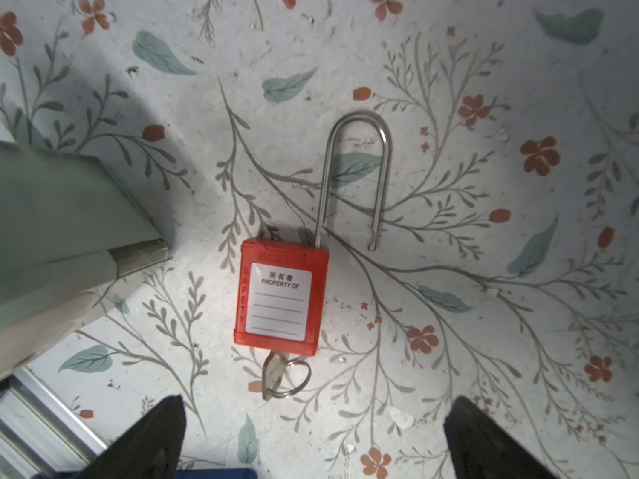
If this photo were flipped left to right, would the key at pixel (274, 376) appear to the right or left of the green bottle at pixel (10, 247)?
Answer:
Left
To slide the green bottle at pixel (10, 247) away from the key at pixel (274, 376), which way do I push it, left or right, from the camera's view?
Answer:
Left
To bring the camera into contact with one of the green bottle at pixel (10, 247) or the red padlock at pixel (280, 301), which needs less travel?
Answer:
The green bottle
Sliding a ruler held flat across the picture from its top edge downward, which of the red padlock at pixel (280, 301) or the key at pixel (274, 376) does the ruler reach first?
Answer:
The red padlock
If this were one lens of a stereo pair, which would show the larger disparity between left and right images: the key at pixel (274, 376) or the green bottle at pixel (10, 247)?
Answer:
The green bottle
